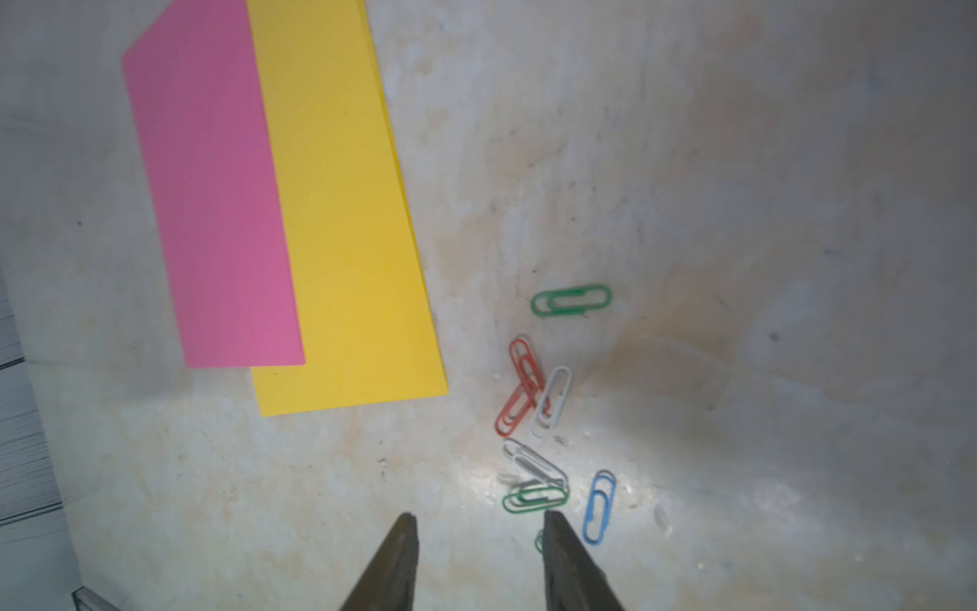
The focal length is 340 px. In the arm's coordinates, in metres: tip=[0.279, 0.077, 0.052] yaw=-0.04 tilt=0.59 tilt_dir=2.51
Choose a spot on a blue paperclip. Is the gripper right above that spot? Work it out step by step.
Blue paperclip: pixel (605, 474)
Where the gripper would land: (539, 451)
Offset right in the image ≈ 0.024 m
Offset up in the image ≈ -0.002 m
Image right, in the arm's axes = (cos(yaw), sin(yaw)) = (cos(-0.04), sin(-0.04)) = (0.999, -0.040)
Image up, in the arm's axes = (-sin(yaw), cos(yaw)) = (0.040, 0.999)
Move = offset right × image right + offset up × image up = 0.024 × (0.999, -0.040) + (-0.002) × (0.040, 0.999) = (0.024, -0.003) m
Target = tip + move = (0.279, 0.077) + (0.024, -0.003) = (0.303, 0.074) m
Distance to move = √(0.024² + (-0.003)²) = 0.024 m
Lined up (within 0.02 m)? 0.024 ≥ 0.02, so no
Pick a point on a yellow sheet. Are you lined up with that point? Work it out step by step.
Yellow sheet: pixel (361, 296)
Where the gripper would land: (539, 451)
Offset right in the image ≈ -0.089 m
Offset up in the image ≈ 0.052 m
Image right, in the arm's axes = (cos(yaw), sin(yaw)) = (cos(-0.04), sin(-0.04)) = (0.999, -0.040)
Image up, in the arm's axes = (-sin(yaw), cos(yaw)) = (0.040, 0.999)
Move = offset right × image right + offset up × image up = -0.089 × (0.999, -0.040) + 0.052 × (0.040, 0.999) = (-0.087, 0.056) m
Target = tip + move = (0.279, 0.077) + (-0.087, 0.056) = (0.192, 0.133) m
Distance to move = √((-0.087)² + 0.056²) = 0.103 m
Lined up (within 0.02 m)? 0.103 ≥ 0.02, so no
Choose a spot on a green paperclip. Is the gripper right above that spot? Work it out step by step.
Green paperclip: pixel (561, 294)
Where the gripper would land: (539, 451)
Offset right in the image ≈ 0.007 m
Offset up in the image ≈ 0.057 m
Image right, in the arm's axes = (cos(yaw), sin(yaw)) = (cos(-0.04), sin(-0.04)) = (0.999, -0.040)
Image up, in the arm's axes = (-sin(yaw), cos(yaw)) = (0.040, 0.999)
Move = offset right × image right + offset up × image up = 0.007 × (0.999, -0.040) + 0.057 × (0.040, 0.999) = (0.009, 0.057) m
Target = tip + move = (0.279, 0.077) + (0.009, 0.057) = (0.288, 0.134) m
Distance to move = √(0.009² + 0.057²) = 0.058 m
Lined up (within 0.02 m)? 0.058 ≥ 0.02, so no
